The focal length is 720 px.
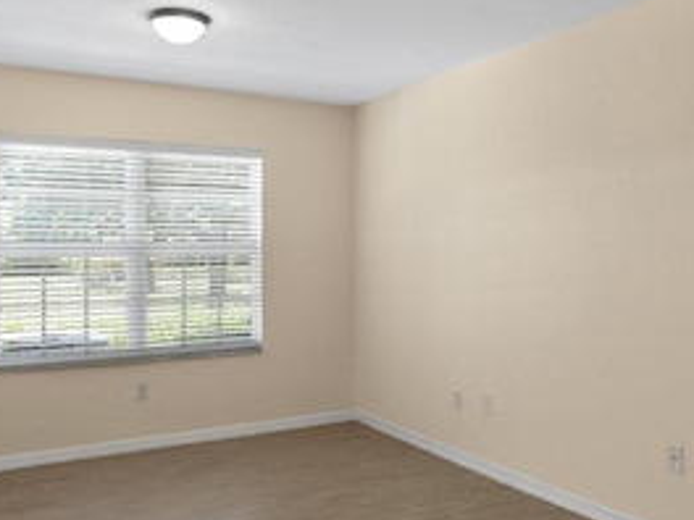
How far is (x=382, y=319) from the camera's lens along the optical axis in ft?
17.8

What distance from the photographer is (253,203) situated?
548 cm

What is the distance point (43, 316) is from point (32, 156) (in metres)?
1.03

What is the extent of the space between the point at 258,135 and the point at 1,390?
2.40 metres

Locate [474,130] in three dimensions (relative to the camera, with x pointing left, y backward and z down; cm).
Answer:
(-81, -447, -82)

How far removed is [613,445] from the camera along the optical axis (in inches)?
137

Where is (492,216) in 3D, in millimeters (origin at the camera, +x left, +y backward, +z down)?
(-895, -4295, -265)

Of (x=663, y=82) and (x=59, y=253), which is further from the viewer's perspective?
(x=59, y=253)

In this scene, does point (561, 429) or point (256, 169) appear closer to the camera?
point (561, 429)

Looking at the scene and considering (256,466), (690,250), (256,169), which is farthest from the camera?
(256,169)

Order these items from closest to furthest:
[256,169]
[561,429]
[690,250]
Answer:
[690,250], [561,429], [256,169]

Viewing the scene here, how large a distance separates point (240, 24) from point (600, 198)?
2.03 m

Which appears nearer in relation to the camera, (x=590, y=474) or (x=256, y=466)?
(x=590, y=474)

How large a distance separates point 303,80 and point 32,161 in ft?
5.94

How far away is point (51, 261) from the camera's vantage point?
485cm

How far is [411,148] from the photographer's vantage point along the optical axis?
5.09m

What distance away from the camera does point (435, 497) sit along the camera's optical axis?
3965mm

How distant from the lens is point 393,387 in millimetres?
5297

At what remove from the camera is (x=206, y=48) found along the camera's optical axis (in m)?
4.18

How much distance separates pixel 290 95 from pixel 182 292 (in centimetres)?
165

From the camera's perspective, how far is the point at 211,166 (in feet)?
17.5

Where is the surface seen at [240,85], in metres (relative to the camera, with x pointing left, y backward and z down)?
(0.72, -5.09, -1.22)

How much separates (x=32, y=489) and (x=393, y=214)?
2.87 metres
